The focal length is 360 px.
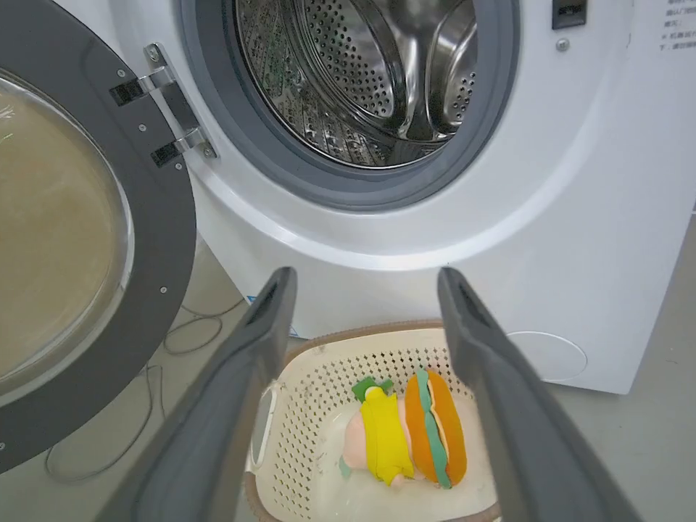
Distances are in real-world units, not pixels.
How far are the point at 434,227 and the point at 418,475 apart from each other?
0.316 m

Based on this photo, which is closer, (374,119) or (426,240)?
(426,240)

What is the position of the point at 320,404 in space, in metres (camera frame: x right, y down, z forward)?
(-0.043, 0.223, 0.557)

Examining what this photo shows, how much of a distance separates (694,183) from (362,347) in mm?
405

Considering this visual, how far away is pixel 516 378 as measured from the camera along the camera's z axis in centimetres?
7.3

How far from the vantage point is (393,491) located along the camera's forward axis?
1.474ft

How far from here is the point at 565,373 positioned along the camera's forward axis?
45.8cm

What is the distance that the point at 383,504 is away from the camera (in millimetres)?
443

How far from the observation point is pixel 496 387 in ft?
0.239

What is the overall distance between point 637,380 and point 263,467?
517 mm

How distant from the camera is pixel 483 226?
0.377m

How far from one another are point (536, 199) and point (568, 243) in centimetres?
5.5

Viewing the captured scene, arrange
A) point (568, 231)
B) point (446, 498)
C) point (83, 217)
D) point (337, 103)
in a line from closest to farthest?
point (568, 231), point (83, 217), point (446, 498), point (337, 103)

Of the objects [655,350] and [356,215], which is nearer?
[356,215]

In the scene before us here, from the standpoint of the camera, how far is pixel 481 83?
0.286 m

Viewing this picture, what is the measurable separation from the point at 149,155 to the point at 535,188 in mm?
418

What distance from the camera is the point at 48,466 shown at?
687 mm

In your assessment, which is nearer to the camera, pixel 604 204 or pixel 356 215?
pixel 604 204

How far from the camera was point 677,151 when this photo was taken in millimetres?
245

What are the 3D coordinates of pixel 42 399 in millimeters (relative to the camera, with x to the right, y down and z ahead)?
(-319, 145, 368)

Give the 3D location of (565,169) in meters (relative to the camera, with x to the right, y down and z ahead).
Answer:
(0.188, -0.080, 0.299)

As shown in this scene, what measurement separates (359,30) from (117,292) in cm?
59.1

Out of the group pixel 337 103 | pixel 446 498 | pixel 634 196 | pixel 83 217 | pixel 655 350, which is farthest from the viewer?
pixel 337 103
